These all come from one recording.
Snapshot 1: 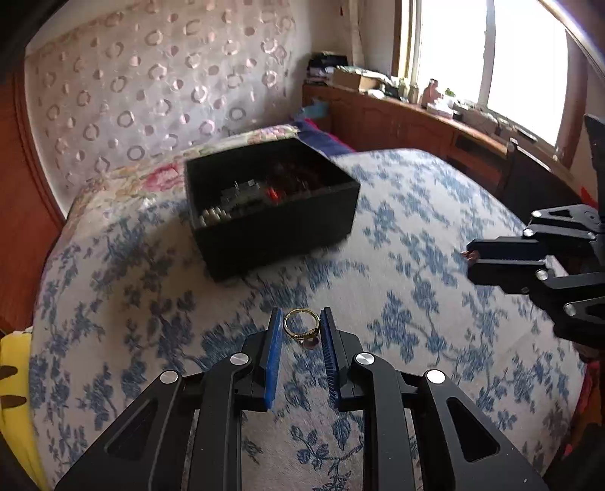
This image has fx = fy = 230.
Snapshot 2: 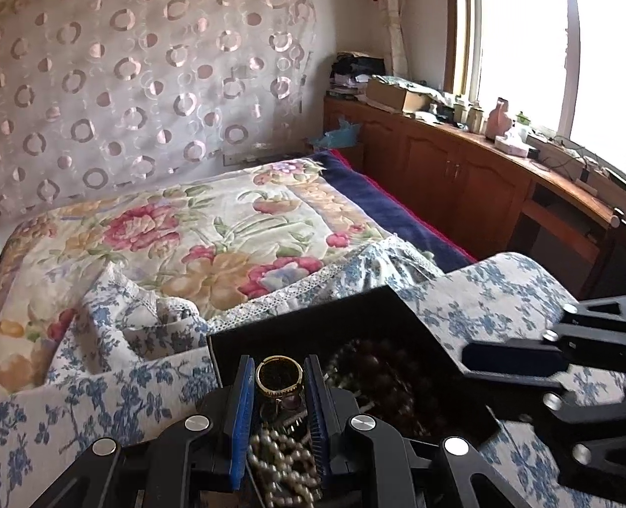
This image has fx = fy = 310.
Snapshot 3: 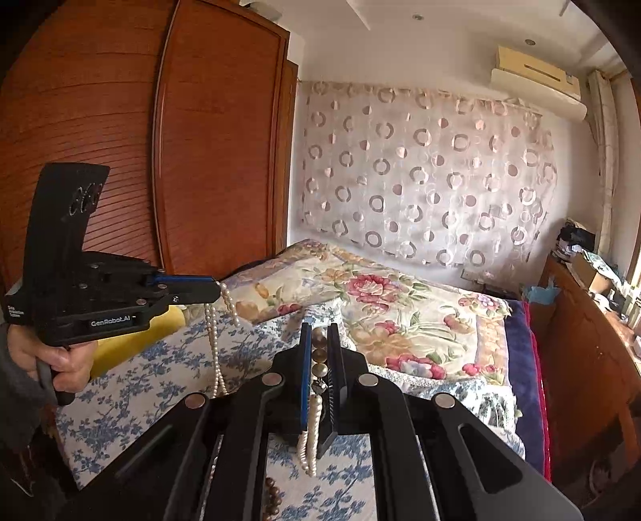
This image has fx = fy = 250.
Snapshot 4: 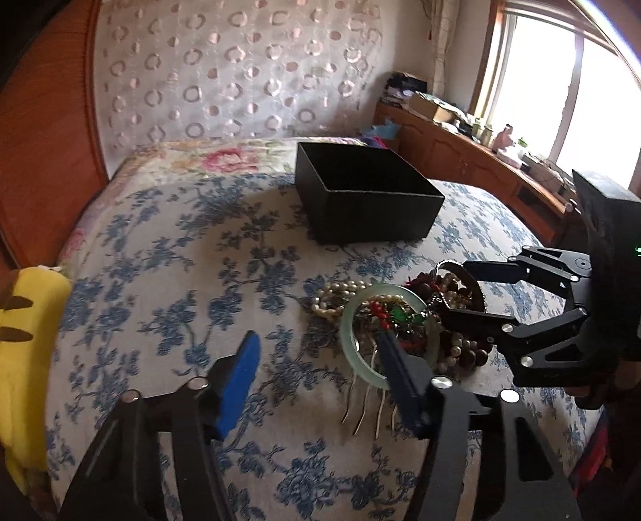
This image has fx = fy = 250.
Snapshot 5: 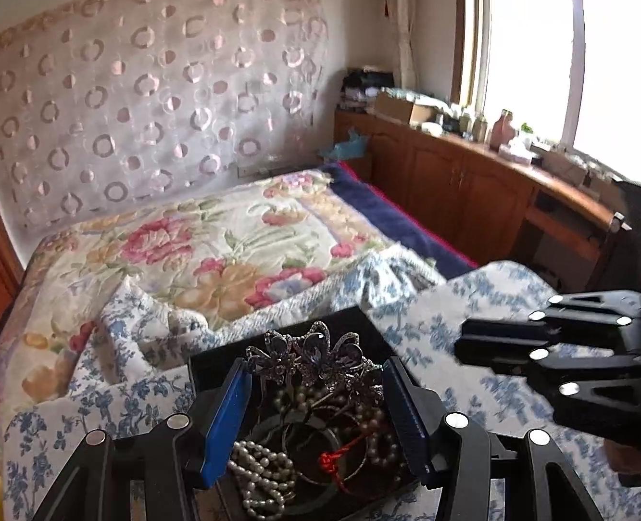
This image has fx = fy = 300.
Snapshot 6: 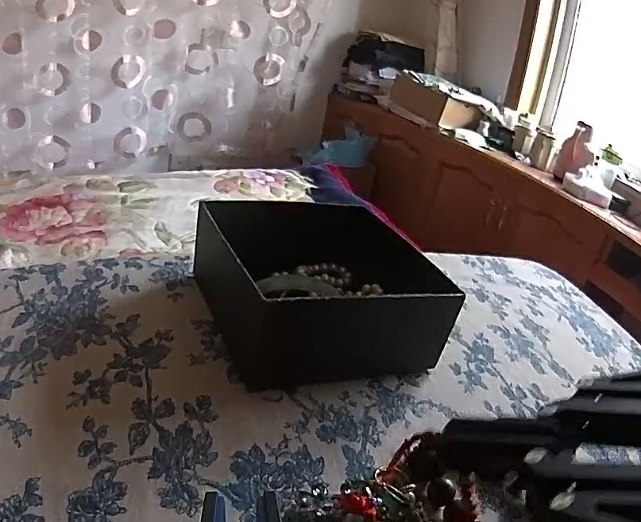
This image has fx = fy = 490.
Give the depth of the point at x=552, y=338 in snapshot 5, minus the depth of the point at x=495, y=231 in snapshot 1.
-107 mm
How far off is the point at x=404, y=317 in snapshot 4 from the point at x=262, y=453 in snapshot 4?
approximately 121 mm
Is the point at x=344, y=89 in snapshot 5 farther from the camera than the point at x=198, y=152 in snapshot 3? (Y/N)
Y
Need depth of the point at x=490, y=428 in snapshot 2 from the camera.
approximately 126 mm
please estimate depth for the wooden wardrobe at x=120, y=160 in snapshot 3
approximately 587 mm
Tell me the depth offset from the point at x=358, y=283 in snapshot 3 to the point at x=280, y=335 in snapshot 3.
approximately -455 mm
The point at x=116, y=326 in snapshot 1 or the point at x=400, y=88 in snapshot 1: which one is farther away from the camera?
the point at x=400, y=88 in snapshot 1
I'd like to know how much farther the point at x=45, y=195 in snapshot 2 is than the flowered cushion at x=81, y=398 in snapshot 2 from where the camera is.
approximately 1160 mm
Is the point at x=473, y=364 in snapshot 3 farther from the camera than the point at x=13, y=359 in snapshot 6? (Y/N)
Y
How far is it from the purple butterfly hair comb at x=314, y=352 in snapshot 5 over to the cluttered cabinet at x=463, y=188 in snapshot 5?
approximately 1442 mm
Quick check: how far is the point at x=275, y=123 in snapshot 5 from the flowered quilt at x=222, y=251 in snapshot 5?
approximately 1330 mm
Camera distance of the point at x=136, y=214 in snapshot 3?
approximately 719 mm
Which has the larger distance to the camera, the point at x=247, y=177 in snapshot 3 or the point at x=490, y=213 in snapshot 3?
the point at x=490, y=213 in snapshot 3
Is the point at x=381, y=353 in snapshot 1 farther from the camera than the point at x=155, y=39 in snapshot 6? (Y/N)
N
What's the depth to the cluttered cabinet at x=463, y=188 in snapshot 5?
approximately 1311 mm
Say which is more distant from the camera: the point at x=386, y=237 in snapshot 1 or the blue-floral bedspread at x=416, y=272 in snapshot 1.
the point at x=386, y=237 in snapshot 1
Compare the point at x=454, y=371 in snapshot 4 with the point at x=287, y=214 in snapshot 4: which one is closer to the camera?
the point at x=454, y=371 in snapshot 4
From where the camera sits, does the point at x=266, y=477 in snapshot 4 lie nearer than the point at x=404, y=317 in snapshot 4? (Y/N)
Y
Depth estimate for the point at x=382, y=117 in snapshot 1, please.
approximately 1288 mm
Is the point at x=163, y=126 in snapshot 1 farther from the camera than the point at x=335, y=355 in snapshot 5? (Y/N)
Y
